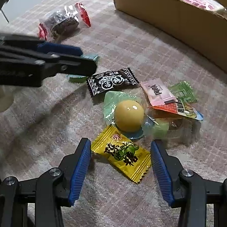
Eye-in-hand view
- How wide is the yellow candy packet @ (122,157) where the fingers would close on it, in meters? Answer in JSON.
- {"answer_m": 0.024}
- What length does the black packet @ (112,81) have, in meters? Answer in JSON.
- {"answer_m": 0.050}
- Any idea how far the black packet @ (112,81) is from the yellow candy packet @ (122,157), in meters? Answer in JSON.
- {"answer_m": 0.074}
